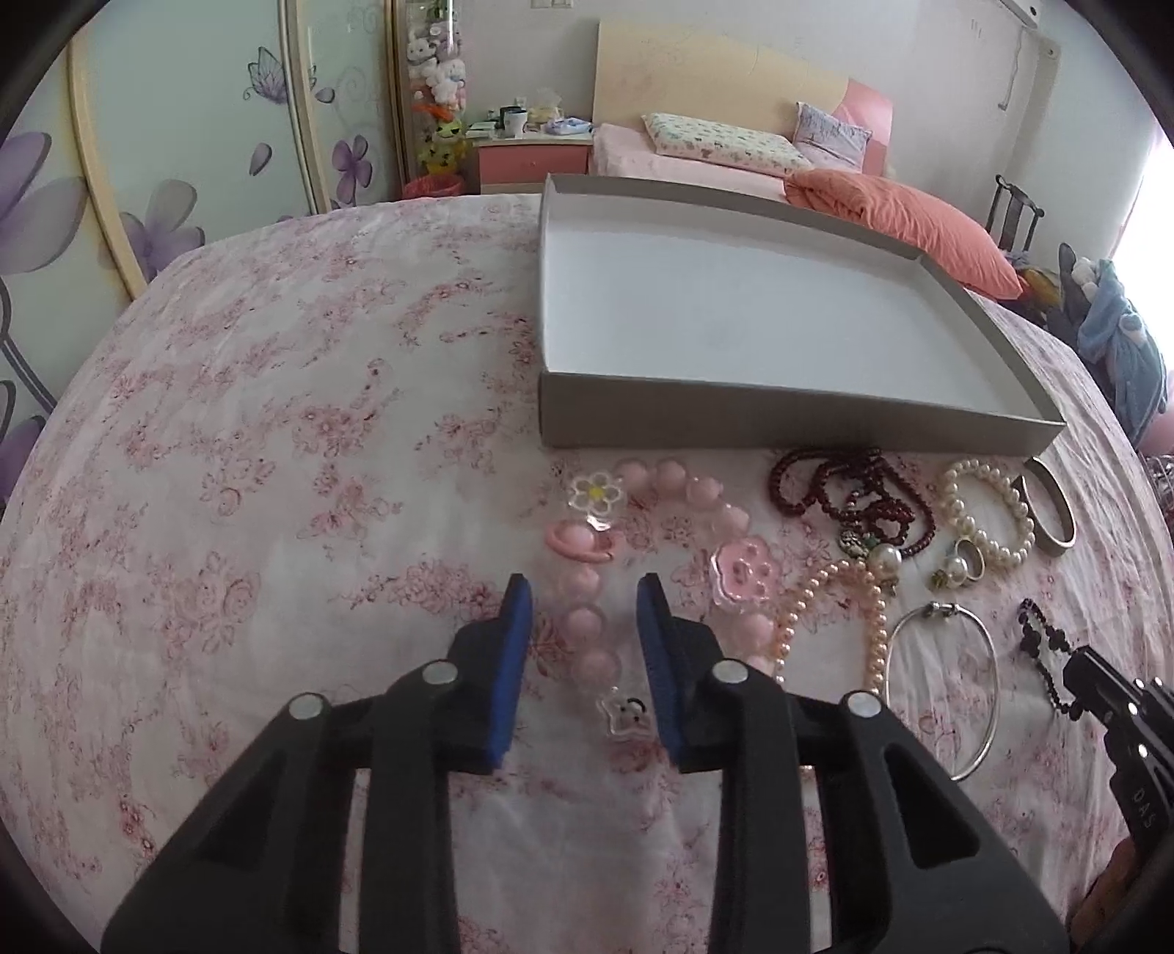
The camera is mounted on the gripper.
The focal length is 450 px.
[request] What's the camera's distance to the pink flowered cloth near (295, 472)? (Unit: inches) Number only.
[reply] 5.7
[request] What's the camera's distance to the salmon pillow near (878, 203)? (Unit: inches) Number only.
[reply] 31.6
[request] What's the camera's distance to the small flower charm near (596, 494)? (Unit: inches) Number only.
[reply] 5.8
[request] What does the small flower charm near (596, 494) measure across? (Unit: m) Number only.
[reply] 0.018
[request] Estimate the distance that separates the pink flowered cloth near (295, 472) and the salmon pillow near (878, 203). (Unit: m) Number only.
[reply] 1.284
